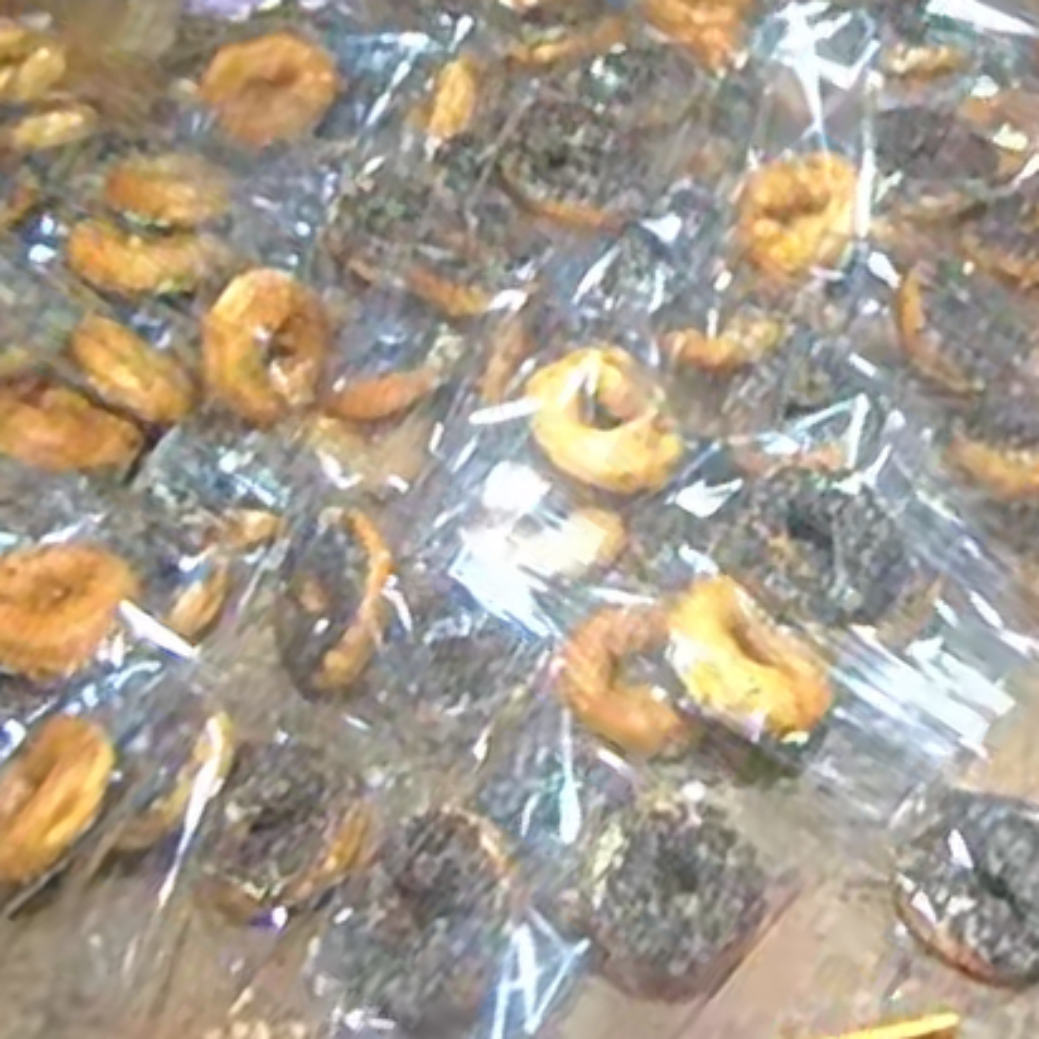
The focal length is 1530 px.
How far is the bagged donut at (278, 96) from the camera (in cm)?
105.6
